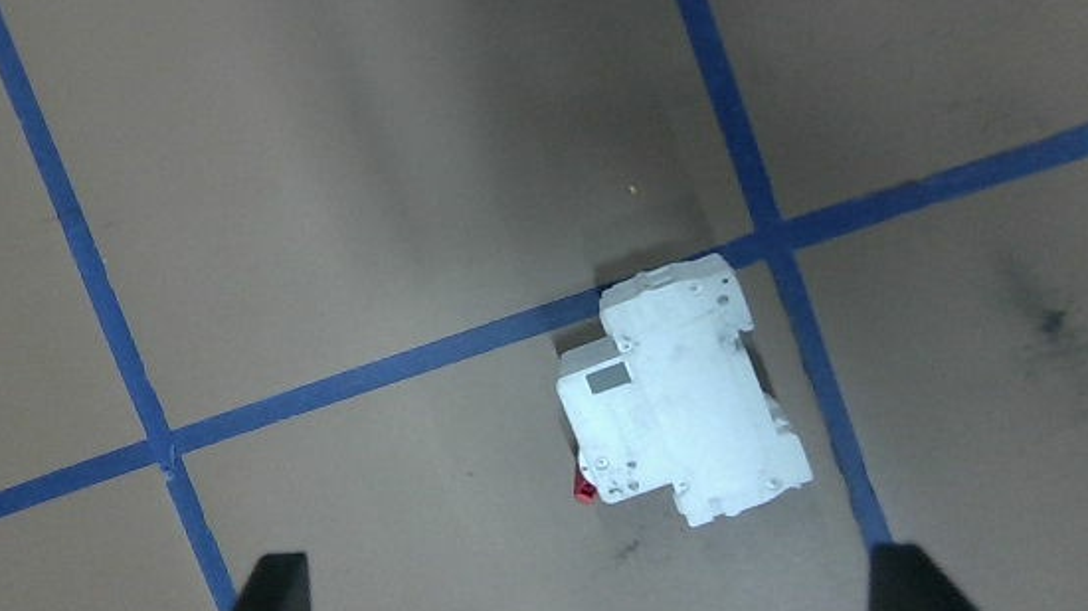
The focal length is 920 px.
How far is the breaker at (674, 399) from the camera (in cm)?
29.2
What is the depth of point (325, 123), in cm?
32.7
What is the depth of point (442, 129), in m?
0.323
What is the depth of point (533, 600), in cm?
33.9
